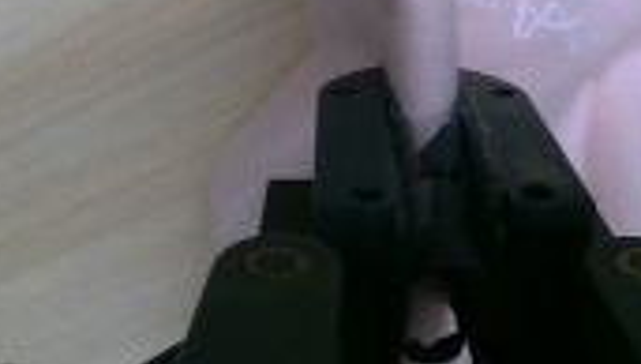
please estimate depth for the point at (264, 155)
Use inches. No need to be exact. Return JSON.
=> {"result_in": 5}
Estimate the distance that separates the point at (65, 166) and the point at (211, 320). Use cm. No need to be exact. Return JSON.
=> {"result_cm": 8}
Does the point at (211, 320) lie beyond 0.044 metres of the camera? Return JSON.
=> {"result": true}
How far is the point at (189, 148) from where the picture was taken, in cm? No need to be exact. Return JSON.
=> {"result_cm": 14}
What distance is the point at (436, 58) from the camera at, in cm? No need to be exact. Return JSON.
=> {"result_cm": 10}
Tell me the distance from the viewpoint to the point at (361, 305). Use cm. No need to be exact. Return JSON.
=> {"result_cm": 8}
